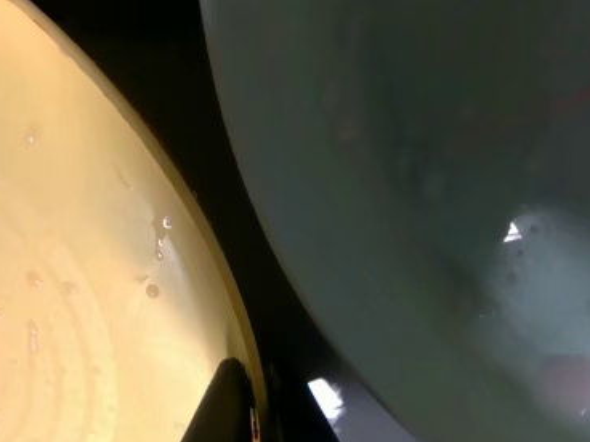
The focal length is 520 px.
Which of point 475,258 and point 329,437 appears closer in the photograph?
point 329,437

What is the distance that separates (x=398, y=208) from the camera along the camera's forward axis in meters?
0.084

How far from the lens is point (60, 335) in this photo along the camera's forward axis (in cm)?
9.7

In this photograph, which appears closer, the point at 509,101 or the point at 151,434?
the point at 509,101

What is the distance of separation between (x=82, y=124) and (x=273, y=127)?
1.24 inches

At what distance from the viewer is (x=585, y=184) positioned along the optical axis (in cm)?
8.1

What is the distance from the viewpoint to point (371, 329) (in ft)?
0.300

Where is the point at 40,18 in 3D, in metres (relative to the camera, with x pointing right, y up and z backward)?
(-0.040, 0.032, -0.076)

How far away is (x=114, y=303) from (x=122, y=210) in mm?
19

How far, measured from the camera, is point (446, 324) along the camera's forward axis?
9.0cm

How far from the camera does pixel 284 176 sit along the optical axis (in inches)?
3.24

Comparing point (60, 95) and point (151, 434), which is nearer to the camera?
point (60, 95)

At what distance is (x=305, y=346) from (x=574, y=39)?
6.4 cm

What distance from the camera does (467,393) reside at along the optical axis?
94 millimetres

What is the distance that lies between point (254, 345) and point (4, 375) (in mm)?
54

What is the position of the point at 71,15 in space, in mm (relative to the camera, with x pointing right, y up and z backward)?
(-35, 32, -76)

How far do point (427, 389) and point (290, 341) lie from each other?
2.5cm

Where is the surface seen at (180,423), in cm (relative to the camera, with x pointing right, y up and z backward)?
(-2.3, -4.1, -10.4)

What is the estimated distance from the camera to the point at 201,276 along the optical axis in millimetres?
90

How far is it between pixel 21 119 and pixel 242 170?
3.9 cm

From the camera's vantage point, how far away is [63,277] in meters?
0.092
